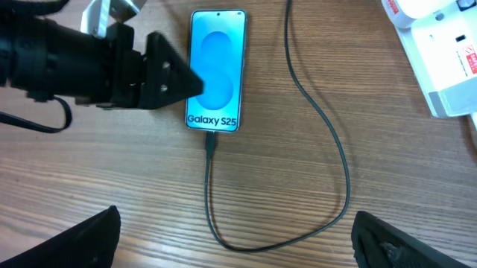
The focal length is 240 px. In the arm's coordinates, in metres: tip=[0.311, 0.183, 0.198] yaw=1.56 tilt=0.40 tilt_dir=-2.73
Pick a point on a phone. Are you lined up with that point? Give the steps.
Phone: pixel (218, 25)
Where the gripper would land: (265, 151)
Offset right in the picture ≈ -0.058 m
Offset up in the picture ≈ 0.153 m
Picture right, in the arm's axes = (cos(yaw), sin(yaw)) = (cos(1.56), sin(1.56)) = (0.011, 1.000)
Picture up, in the arm's axes = (-sin(yaw), cos(yaw)) = (-1.000, 0.011)
Move = offset right · picture right + offset up · picture up = -0.058 · (0.011, 1.000) + 0.153 · (-1.000, 0.011) = (-0.154, -0.056) m
Goal = tip + move = (0.311, 0.183) + (-0.154, -0.056) = (0.157, 0.127) m
Distance to move = √((-0.154)² + (-0.056)²) = 0.164 m
Lined up (within 0.02 m)? 0.164 ≥ 0.02, so no
